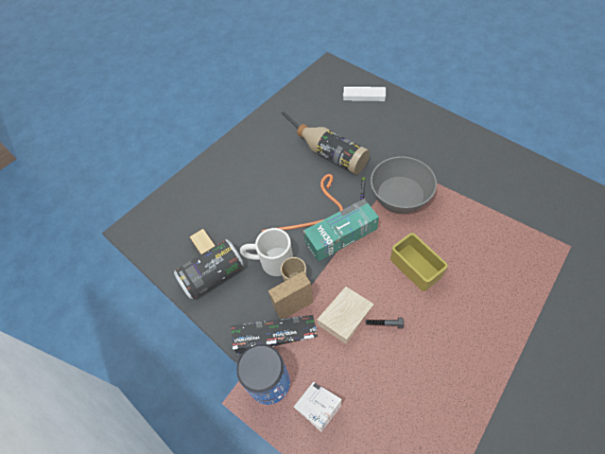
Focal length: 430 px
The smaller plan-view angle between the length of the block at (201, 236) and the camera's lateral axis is 55°.
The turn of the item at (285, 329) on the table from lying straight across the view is 11°.
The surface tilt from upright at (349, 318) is 72°.
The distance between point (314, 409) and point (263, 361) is 5 inches.
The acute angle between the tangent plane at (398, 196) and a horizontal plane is 0°.
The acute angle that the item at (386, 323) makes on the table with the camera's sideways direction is 3°.
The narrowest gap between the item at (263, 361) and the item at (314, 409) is 1 inch.
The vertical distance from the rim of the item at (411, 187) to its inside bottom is 2 inches.
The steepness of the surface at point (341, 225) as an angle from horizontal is 0°.
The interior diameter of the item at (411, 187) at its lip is 5 inches.
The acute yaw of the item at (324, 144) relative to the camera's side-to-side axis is 39°.
